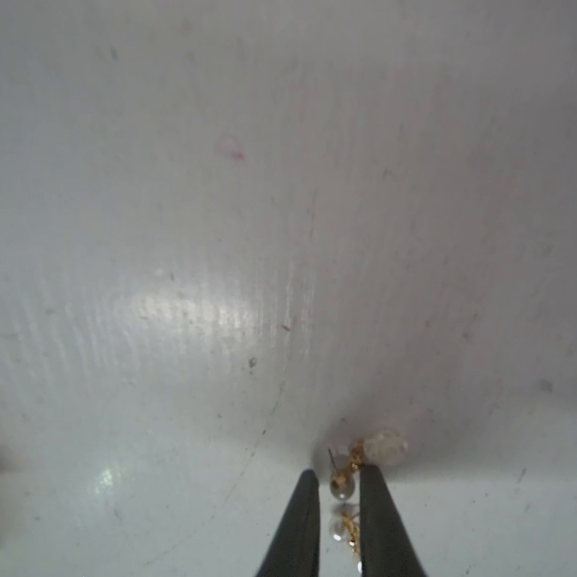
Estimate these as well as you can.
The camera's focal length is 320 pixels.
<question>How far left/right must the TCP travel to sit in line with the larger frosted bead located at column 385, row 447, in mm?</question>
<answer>right: 18 mm</answer>
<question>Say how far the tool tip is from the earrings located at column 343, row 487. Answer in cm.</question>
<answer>0.6 cm</answer>
